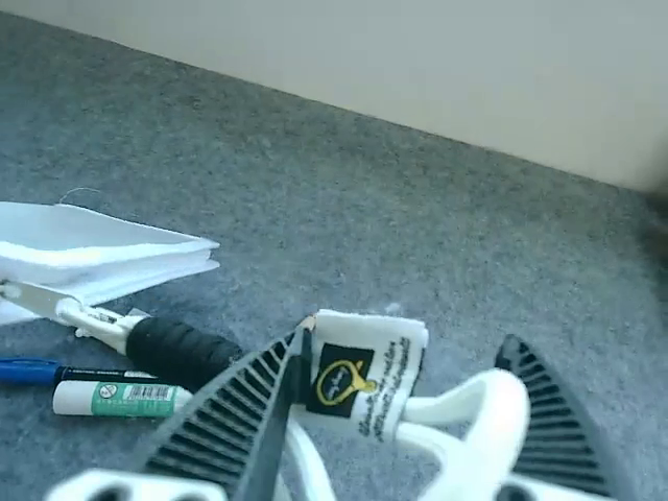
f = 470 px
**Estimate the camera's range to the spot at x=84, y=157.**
Around 0.403 meters

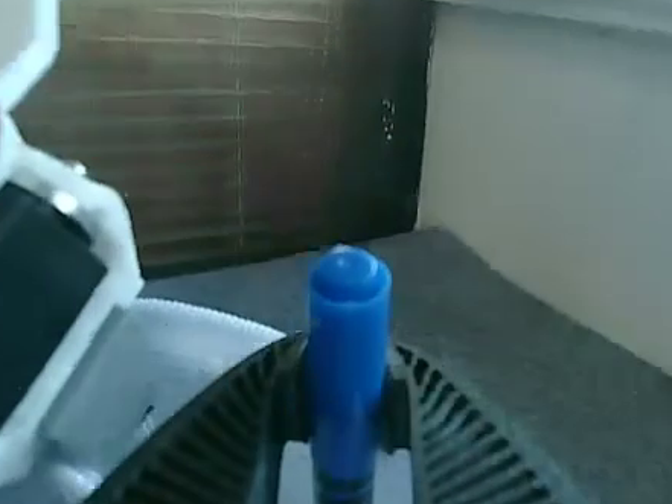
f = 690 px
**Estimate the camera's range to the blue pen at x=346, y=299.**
Around 0.104 meters

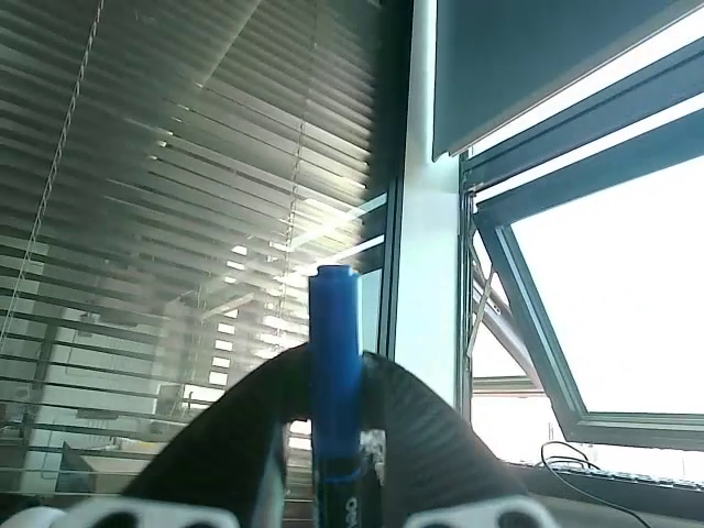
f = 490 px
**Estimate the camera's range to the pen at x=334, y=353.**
Around 0.119 meters

